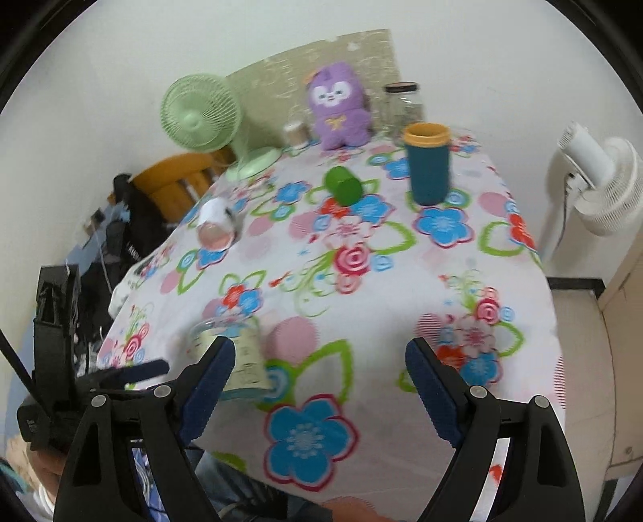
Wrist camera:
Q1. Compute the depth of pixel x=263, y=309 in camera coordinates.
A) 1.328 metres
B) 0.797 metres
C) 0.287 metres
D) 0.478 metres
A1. C

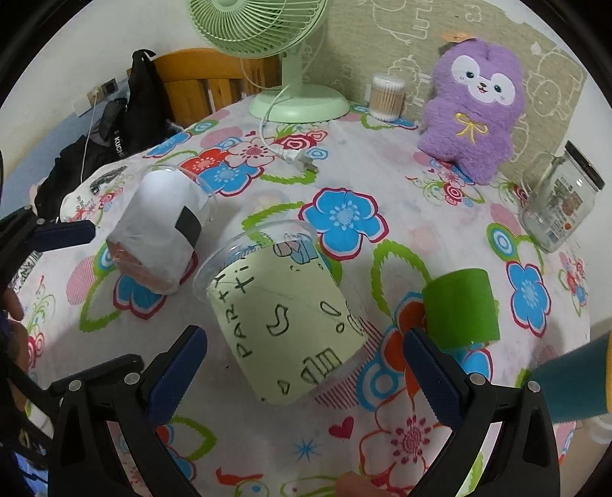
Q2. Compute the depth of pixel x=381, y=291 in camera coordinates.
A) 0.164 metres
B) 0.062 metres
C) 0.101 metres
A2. A

